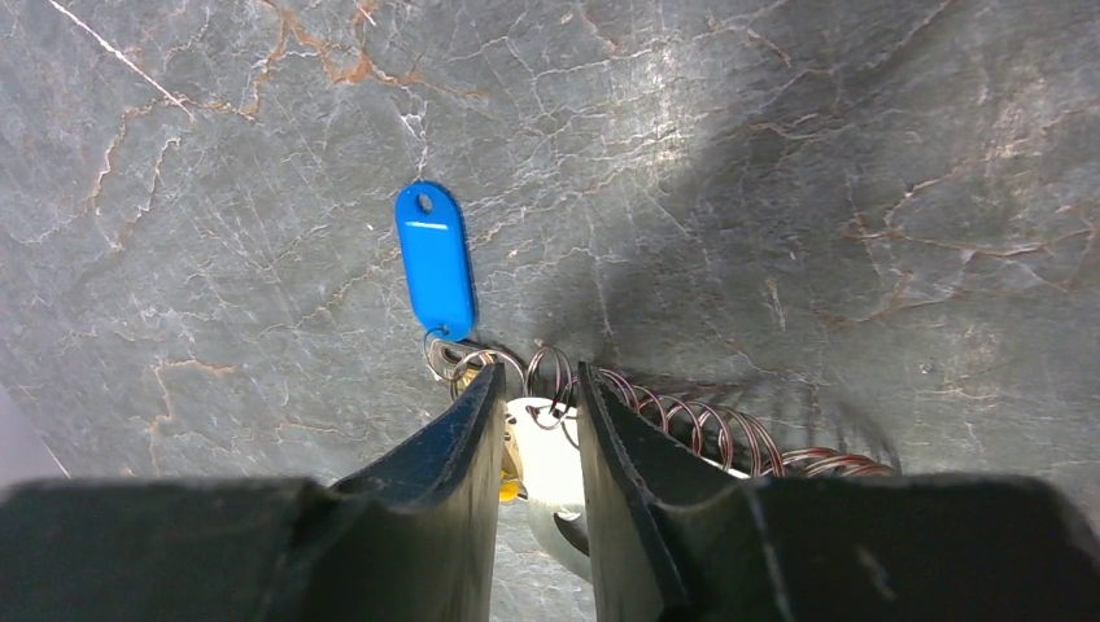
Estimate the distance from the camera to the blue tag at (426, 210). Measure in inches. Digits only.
6.2
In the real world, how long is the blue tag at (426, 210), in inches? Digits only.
1.9
